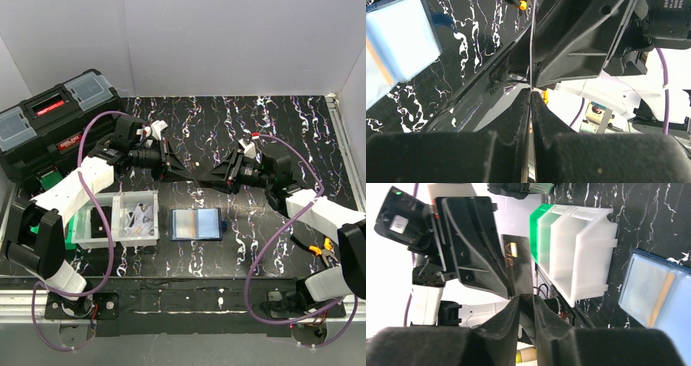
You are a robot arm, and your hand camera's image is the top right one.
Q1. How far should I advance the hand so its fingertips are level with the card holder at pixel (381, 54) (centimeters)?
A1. roughly 8.3 centimeters

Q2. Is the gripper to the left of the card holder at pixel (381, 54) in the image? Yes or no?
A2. no

